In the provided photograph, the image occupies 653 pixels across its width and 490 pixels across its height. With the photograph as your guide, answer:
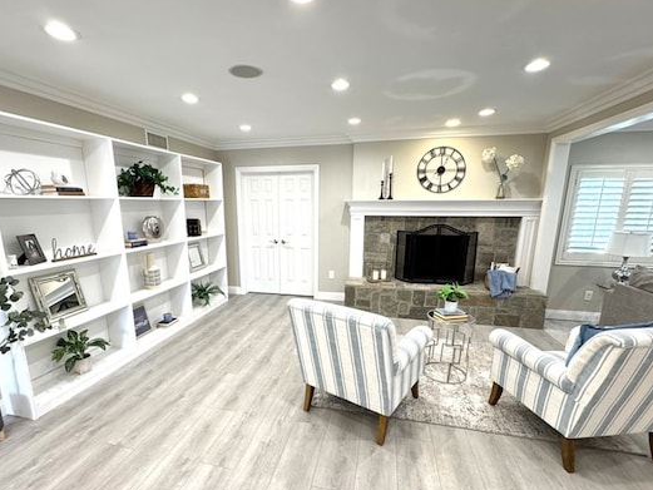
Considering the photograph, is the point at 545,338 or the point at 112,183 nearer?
the point at 112,183

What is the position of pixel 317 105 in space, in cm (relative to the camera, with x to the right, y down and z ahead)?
(-12, -137, 278)

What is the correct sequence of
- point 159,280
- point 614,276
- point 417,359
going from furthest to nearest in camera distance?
point 614,276
point 159,280
point 417,359

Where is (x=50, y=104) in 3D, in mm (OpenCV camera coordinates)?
(-2274, -1151, 2092)

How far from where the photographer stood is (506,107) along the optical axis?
3.05m

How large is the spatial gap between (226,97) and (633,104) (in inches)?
135

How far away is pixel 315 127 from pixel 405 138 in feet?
4.19

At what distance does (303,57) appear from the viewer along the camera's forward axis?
1.81 metres

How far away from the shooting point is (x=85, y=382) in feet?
7.25

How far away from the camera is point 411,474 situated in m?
1.70

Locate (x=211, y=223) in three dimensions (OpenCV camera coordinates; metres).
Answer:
(-1.82, -0.33, 4.20)

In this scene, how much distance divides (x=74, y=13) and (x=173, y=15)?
48cm

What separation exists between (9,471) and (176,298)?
2152 millimetres

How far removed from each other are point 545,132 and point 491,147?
59cm

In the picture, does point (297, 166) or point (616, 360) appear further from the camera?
point (297, 166)

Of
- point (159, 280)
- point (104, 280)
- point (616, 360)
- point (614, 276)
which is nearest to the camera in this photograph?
point (616, 360)

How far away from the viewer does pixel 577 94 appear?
2.74 meters

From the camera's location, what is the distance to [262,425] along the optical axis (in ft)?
6.51

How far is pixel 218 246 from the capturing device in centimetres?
421

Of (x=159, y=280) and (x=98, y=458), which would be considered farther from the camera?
(x=159, y=280)

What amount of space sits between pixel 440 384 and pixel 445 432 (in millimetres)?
566

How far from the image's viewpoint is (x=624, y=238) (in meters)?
3.53

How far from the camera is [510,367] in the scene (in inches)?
82.6
